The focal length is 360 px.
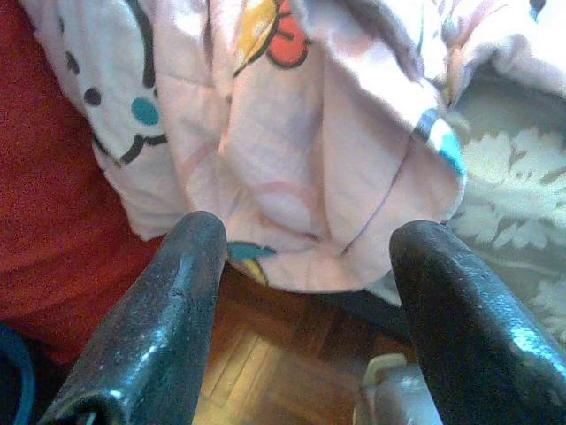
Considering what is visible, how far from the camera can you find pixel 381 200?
0.798 feet

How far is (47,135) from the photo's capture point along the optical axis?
0.390 meters

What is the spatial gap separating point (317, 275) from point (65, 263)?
0.328 meters

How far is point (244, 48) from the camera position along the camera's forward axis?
0.237 m

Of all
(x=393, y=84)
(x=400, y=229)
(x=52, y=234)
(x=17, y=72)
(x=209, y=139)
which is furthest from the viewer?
(x=52, y=234)

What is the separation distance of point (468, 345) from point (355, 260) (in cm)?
23.4

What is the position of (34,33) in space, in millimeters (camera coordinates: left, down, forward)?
(235, -170, 341)

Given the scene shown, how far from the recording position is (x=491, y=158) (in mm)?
236

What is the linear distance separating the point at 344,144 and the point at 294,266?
159mm

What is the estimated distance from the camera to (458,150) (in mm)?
206

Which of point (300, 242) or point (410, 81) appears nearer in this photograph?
point (410, 81)

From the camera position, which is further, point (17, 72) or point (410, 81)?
point (17, 72)

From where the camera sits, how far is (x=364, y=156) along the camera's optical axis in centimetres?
22.7

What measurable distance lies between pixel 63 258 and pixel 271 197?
1.054 feet

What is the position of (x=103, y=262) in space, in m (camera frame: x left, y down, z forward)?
(0.248, 0.070, 0.495)

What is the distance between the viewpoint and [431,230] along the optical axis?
89 mm

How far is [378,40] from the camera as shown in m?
0.189

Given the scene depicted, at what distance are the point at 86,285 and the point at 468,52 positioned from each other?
0.509m

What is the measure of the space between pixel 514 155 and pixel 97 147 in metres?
0.390

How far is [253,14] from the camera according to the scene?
9.51 inches

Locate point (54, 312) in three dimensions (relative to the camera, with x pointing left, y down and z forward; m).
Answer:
(0.300, 0.133, 0.471)

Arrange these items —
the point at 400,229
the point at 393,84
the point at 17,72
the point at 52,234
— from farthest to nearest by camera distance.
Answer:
1. the point at 52,234
2. the point at 17,72
3. the point at 393,84
4. the point at 400,229

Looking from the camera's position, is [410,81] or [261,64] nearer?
[410,81]
